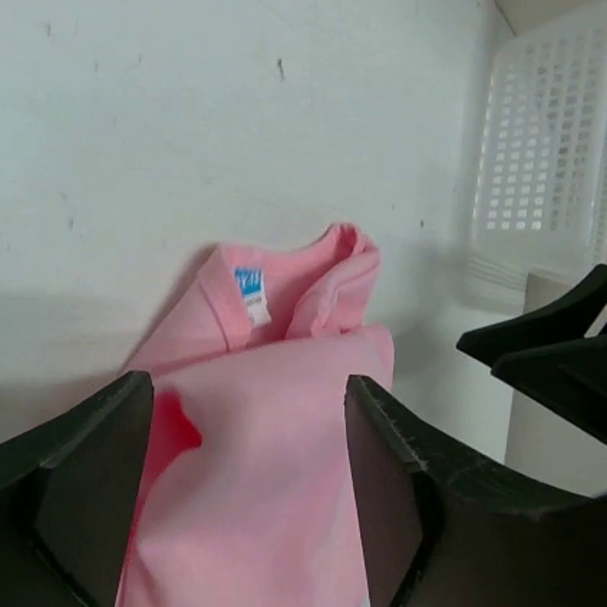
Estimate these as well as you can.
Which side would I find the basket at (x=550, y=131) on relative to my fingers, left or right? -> right
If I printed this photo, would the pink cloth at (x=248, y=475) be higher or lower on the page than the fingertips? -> lower
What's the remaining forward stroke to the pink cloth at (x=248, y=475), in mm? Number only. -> 15
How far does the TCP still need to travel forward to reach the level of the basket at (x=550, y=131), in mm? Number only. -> 334
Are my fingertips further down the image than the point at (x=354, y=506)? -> no
